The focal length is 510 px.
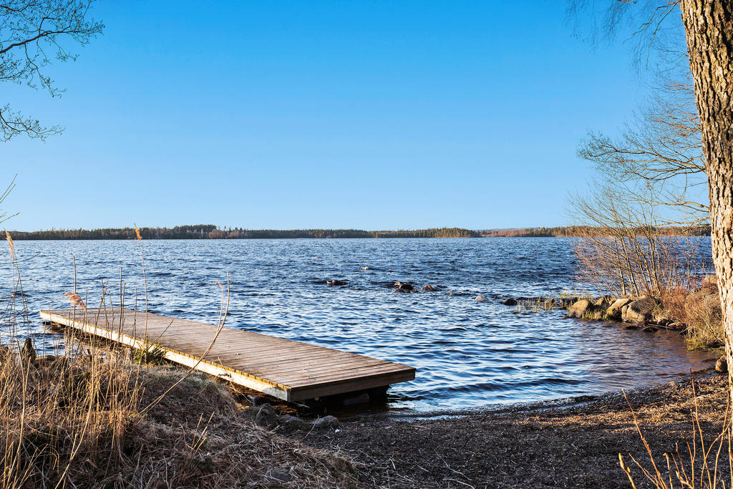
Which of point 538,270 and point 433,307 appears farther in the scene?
point 538,270

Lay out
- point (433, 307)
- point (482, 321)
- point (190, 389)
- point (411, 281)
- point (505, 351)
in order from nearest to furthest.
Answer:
point (190, 389), point (505, 351), point (482, 321), point (433, 307), point (411, 281)

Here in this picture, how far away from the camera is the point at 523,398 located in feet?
28.7

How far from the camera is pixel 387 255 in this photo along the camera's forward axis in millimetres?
66125

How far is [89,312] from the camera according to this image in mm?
11953

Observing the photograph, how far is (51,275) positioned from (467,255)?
45961 mm

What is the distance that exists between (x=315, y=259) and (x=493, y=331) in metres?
42.5

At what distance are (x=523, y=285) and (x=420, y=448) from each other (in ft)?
83.2

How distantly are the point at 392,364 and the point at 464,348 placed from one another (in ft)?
15.0

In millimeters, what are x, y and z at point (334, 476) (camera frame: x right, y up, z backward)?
(-273, -1984, -4332)

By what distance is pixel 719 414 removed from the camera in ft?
21.7

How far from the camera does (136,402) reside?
4223 mm

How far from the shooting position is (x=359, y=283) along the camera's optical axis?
2994 cm

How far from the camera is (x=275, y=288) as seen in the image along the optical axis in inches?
1066

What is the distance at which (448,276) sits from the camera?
1364 inches

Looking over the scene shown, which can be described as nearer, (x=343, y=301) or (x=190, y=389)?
(x=190, y=389)

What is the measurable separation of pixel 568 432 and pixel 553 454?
3.32 feet

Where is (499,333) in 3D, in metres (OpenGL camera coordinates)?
(3.91, -2.64, -14.91)

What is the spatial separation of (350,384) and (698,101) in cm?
614

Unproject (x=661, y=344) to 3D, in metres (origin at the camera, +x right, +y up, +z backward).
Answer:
(7.83, -2.66, -13.45)

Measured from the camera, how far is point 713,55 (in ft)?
8.91

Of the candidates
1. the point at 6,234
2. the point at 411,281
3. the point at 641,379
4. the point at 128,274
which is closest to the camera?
the point at 6,234
